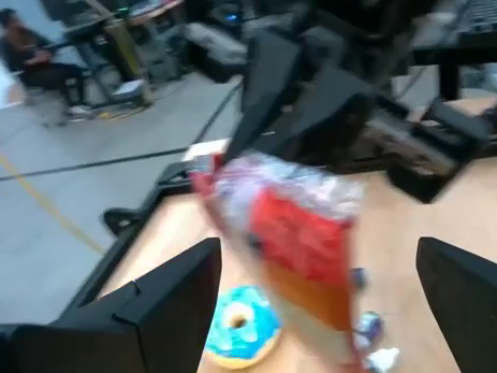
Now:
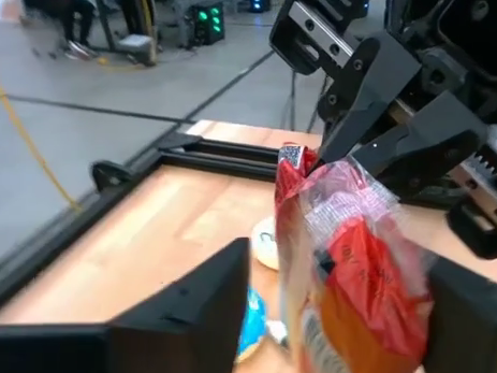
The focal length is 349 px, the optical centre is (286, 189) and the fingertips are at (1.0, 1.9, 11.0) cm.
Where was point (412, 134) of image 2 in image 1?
[305, 113]
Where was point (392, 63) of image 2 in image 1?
[274, 54]
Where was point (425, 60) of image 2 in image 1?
[307, 41]
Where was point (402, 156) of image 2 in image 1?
[301, 134]
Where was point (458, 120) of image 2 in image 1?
[344, 87]
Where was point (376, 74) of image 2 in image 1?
[261, 68]
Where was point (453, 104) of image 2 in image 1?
[337, 74]
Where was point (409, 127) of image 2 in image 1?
[300, 107]
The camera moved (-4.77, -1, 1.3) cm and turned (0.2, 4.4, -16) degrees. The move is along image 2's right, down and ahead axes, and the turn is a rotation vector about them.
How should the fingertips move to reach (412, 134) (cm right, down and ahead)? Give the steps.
In image 1: (305, 113)
Lens distortion: small
Without the rotation = (305, 113) rotated by (-0.2, -4.4, 16) degrees = (298, 119)
Shift in x = 298 - 412 = -114 px
Pixels from centre = 298 - 286 = 12 px
Depth = (focal length * move right - pixels from centre * move ahead) / shift = (349 * (-4.77) - 12 * 1.3) / (-114) = (-1664.73 - 15.6) / (-114) = -1680.33 / (-114) = 14.7 cm
Right of the camera = (x - centre x) * depth / focal length = (412 - 286) * 14.7 / 349 = 5.3 cm
Down from the camera = (y - centre y) * depth / focal length = (134 - 189) * 14.7 / 349 = -2.3 cm
Offset = (right, down, depth) - fingertips = (5.3, -2.3, 14.7) - (1.0, 1.9, 11.0) = (4.3, -4.2, 3.7) cm
Between the fingers? no
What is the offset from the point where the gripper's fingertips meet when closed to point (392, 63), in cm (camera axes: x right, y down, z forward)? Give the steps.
In image 1: (274, 54)
Lens distortion: small
Without the rotation = (274, 54) rotated by (-0.2, -4.4, 16) degrees = (285, 53)
Shift in x = 285 - 392 = -107 px
Pixels from centre = 285 - 286 = -1 px
Depth = (focal length * move right - pixels from centre * move ahead) / shift = (349 * (-4.77) - (-1) * 1.3) / (-107) = (-1664.73 - (-1.3)) / (-107) = -1663.43 / (-107) = 15.5 cm
Right of the camera = (x - centre x) * depth / focal length = (392 - 286) * 15.5 / 349 = 4.7 cm
Down from the camera = (y - centre y) * depth / focal length = (63 - 189) * 15.5 / 349 = -5.6 cm
Offset = (right, down, depth) - fingertips = (4.7, -5.6, 15.5) - (1.0, 1.9, 11.0) = (3.7, -7.5, 4.5) cm
Between the fingers? no
